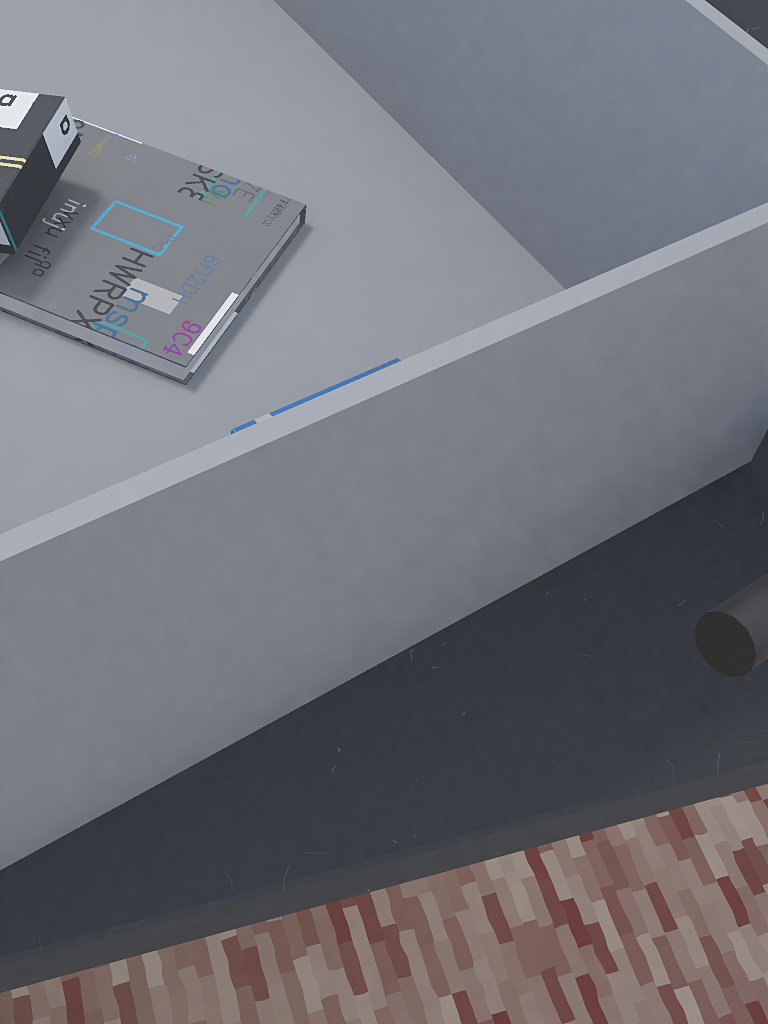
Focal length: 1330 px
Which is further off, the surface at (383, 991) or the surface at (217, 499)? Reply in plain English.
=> Farther: the surface at (383, 991)
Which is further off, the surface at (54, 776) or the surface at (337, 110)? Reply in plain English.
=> Farther: the surface at (337, 110)
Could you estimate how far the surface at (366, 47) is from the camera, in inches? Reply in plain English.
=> Around 28.3 inches.
